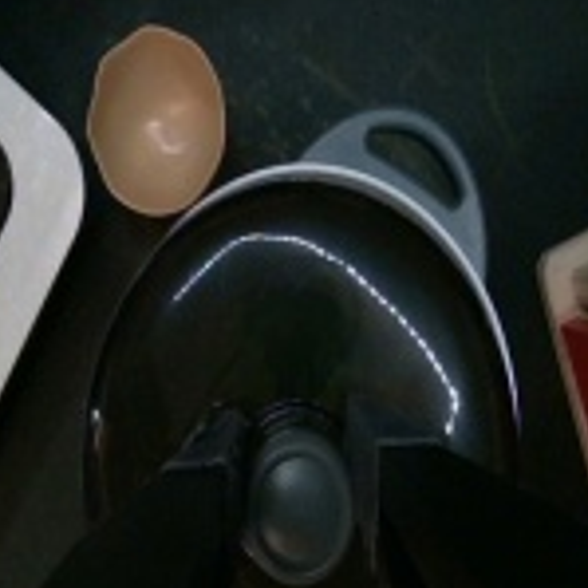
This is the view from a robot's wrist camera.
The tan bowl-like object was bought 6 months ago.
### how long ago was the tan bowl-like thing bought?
6 months ago.

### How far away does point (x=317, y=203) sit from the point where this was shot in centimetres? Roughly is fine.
15

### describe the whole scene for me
A wrist or gripper camera looks down at a round, shiny dark lid or pot with a grey loop handle, on a dark surface. A small tan, bowl-like object sits at the upper left, with part of a white object at the left edge and a pale and red item at the right edge. Dark gripper parts reach in from the bottom, around a grey rounded knob.

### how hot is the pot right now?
Can't tell from a photo.

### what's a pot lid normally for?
Covering a pot while cooking.

